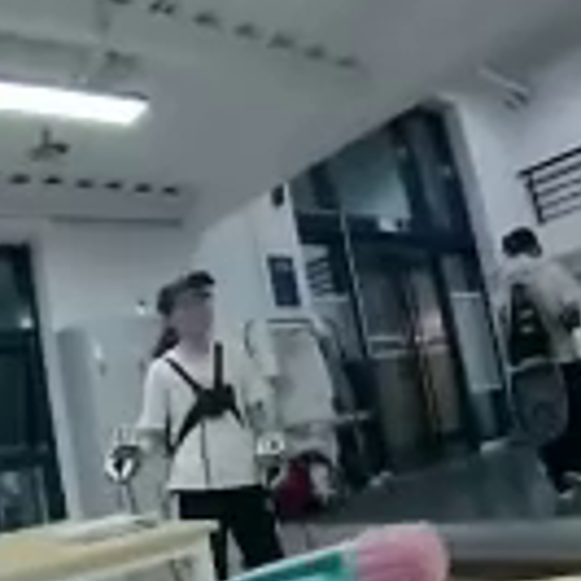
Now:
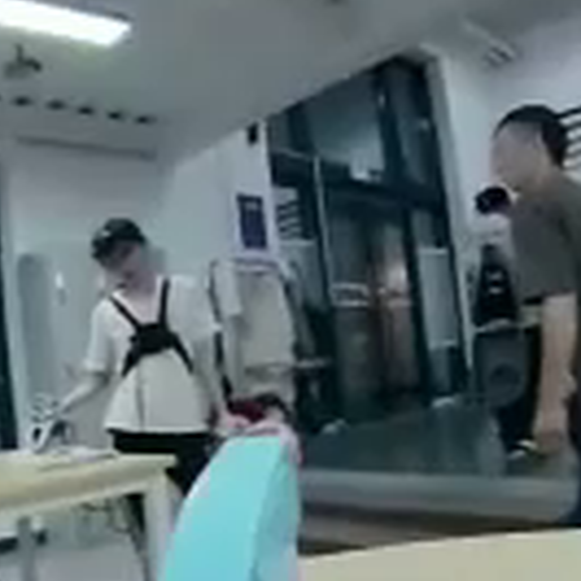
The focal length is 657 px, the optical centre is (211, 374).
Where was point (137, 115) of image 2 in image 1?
[163, 187]
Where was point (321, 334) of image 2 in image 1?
[360, 386]
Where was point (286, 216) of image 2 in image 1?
[317, 273]
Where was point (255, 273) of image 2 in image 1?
[289, 331]
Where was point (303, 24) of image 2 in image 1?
[316, 87]
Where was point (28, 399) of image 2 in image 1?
[74, 470]
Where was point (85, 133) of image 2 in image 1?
[114, 207]
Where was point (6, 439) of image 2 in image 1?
[55, 510]
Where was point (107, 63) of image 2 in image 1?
[130, 140]
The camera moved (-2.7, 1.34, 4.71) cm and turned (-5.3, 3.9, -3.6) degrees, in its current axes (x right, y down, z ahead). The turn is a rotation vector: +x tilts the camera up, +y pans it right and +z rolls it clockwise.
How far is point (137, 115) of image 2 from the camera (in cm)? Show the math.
Match in image 1: (163, 187)
Lens distortion: too large to triangulate
Depth ≈ 440.3 cm
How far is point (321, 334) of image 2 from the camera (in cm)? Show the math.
Match in image 1: (360, 386)
Lens distortion: small
With the camera's turn undone = (360, 386) rotated by (5.3, -3.9, 3.6) degrees = (315, 333)
Shift in x = 315 − 321 = -6 px, too small to triangulate
Depth ≈ 547.2 cm
